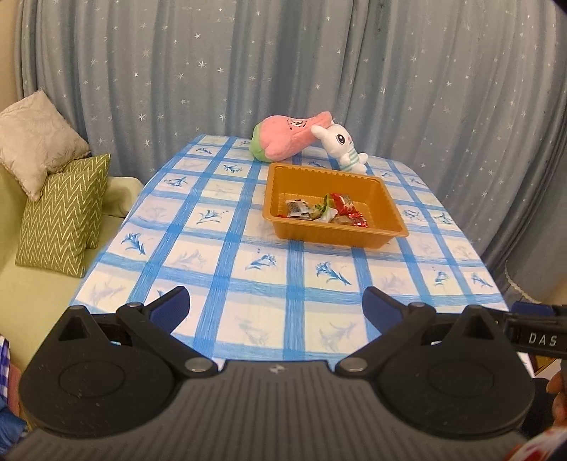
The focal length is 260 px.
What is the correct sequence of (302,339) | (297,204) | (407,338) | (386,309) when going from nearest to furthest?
(407,338) → (386,309) → (302,339) → (297,204)

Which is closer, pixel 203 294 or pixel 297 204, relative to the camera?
pixel 203 294

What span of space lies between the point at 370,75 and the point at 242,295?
0.831m

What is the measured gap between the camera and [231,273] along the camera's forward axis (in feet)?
1.334

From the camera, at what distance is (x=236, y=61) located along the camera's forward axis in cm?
78.3

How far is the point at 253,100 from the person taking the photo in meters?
0.875

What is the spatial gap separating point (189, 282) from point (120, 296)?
0.111 meters

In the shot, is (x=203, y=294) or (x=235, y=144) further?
(x=235, y=144)

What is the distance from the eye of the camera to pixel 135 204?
520mm

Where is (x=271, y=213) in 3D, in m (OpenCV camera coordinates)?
(-0.008, -0.019, 0.452)

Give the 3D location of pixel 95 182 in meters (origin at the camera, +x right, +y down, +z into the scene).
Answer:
(-0.651, -0.150, 0.781)

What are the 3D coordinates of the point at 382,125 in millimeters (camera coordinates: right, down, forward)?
(395, -368, 874)

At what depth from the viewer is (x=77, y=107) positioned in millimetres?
866

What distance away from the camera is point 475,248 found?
44.14 inches

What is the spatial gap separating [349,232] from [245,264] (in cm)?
18.9

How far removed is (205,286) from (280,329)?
13.0 centimetres

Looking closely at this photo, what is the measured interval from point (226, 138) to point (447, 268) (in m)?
0.780

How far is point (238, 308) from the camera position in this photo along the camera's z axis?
356mm

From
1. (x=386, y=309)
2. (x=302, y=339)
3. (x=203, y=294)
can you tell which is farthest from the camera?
(x=203, y=294)

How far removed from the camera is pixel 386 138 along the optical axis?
3.050ft

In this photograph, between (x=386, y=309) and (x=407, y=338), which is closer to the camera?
(x=407, y=338)

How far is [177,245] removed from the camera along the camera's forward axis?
1.442ft

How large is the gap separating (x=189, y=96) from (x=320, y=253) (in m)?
0.764
